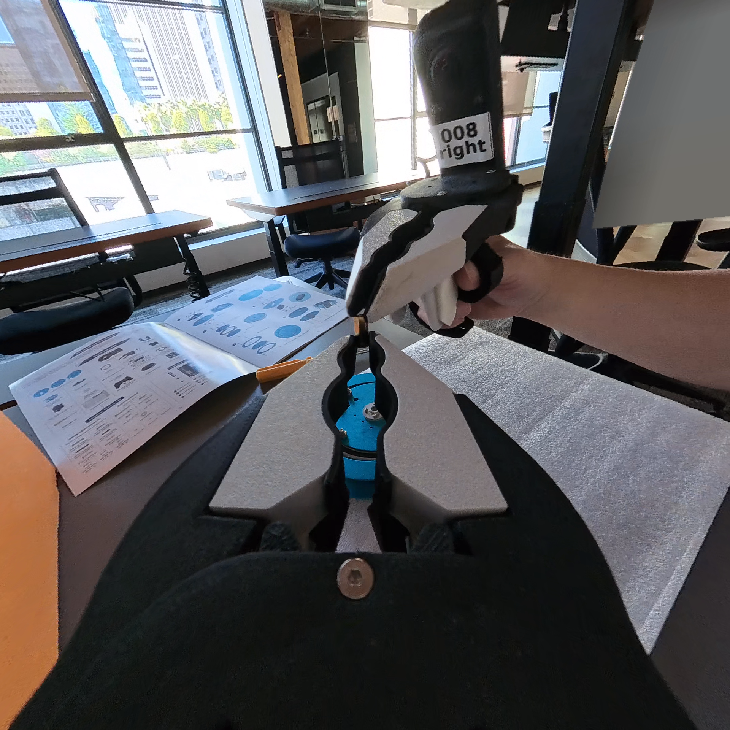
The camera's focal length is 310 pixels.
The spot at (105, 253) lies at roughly 1258 millimeters from the camera.
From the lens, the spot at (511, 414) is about 273 millimeters away.
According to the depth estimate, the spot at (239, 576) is 51 millimeters from the camera.
